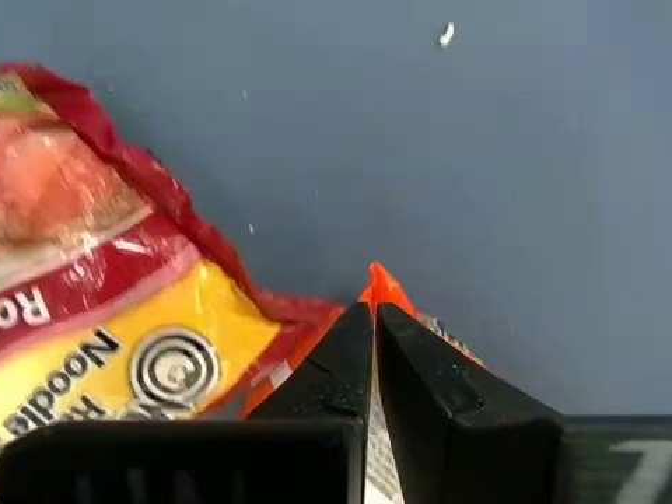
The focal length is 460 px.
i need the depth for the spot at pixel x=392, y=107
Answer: The spot at pixel x=392, y=107 appears at a camera distance of 14.2 centimeters.
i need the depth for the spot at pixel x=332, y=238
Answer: The spot at pixel x=332, y=238 appears at a camera distance of 15.0 centimeters.
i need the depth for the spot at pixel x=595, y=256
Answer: The spot at pixel x=595, y=256 appears at a camera distance of 14.4 centimeters.
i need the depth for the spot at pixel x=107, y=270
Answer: The spot at pixel x=107, y=270 appears at a camera distance of 11.9 centimeters.
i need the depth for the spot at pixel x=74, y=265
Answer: The spot at pixel x=74, y=265 appears at a camera distance of 11.8 centimeters.
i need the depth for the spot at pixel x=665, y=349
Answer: The spot at pixel x=665, y=349 appears at a camera distance of 14.7 centimeters.
